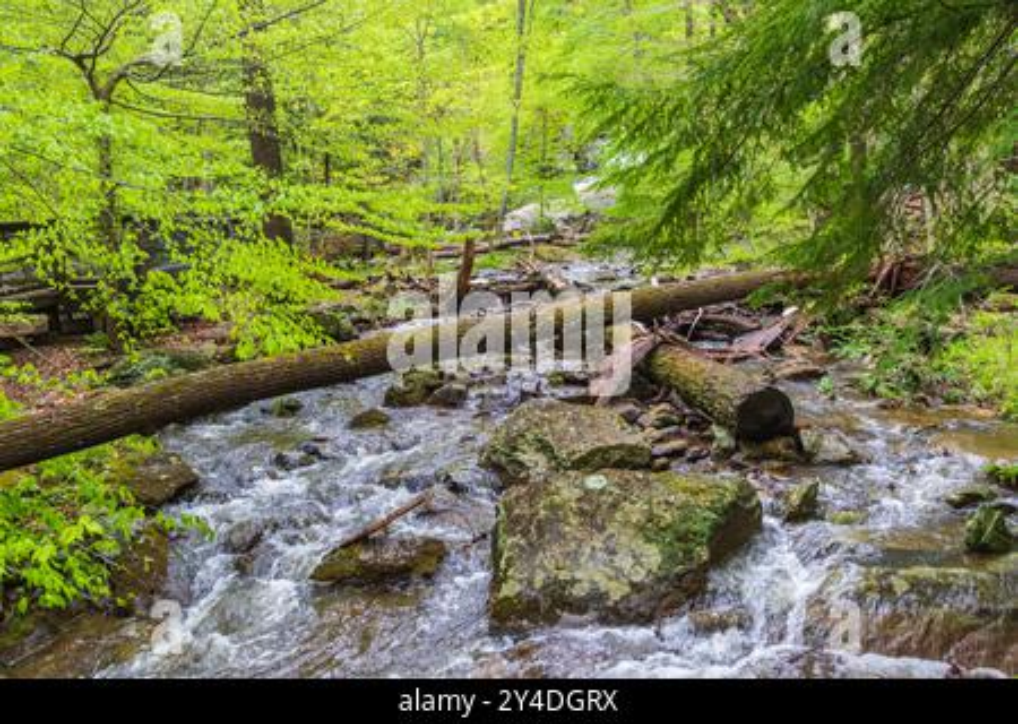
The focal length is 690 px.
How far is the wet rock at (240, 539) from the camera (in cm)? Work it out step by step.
Opposite edges: (223, 535), (264, 535)
Physical size ≈ 35.2 cm
Apparent size = 264 − 223 = 41 px
Depth = focal length × physical size ÷ apparent size = 690 × 35.2 ÷ 41 = 592.4 cm
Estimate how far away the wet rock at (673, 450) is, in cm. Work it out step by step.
Opposite edges: (651, 453), (689, 445)
Physical size ≈ 40.2 cm
Apparent size = √((689 − 651)² + (453 − 445)²) = 39 px
Depth = focal length × physical size ÷ apparent size = 690 × 40.2 ÷ 39 = 711.2 cm
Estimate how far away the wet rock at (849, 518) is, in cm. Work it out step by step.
Opposite edges: (828, 517), (865, 517)
Physical size ≈ 29.9 cm
Apparent size = 865 − 828 = 37 px
Depth = focal length × physical size ÷ apparent size = 690 × 29.9 ÷ 37 = 557.6 cm
